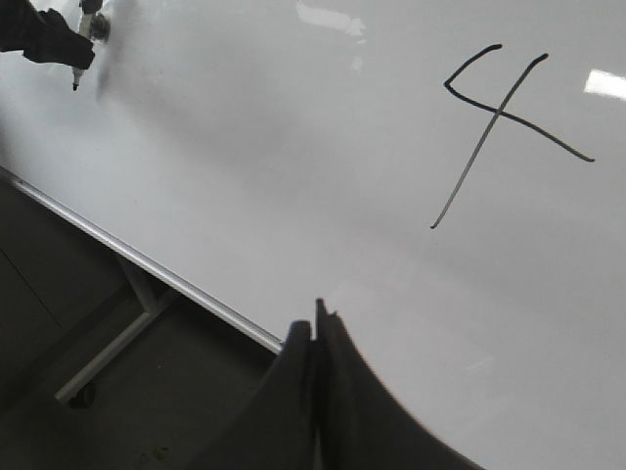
Q1. Tell me the distance between the metal stand leg at column 108, row 352 and the surface at column 568, row 207.
A. 93.3 in
B. 47.7 in
A1. B

Q2. distance from camera to the marker at column 77, row 73?
A. 23.0 in
B. 13.4 in
A2. A

Q3. Need the farther of the surface at column 45, row 281 and the surface at column 245, row 83 from the camera.
A. the surface at column 45, row 281
B. the surface at column 245, row 83
A3. A

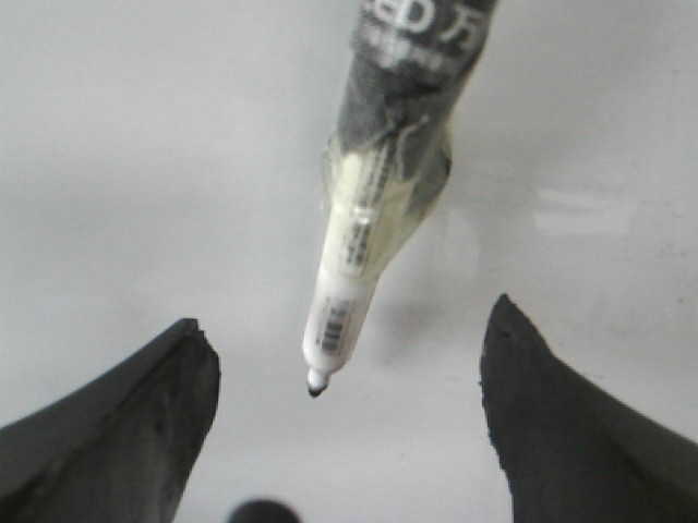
Q4. Tell me the distance between the surface at column 119, row 433 and the surface at column 618, row 234.
A. 5.0 in
B. 8.4 in
A4. A

Q5. distance from camera to the white marker at column 350, row 283?
A. 2.3 in
B. 4.8 in
C. 10.0 in
A5. B

Q6. Need the farther of the surface at column 119, row 433 and the surface at column 618, row 234 from the camera.
A. the surface at column 618, row 234
B. the surface at column 119, row 433
A6. A

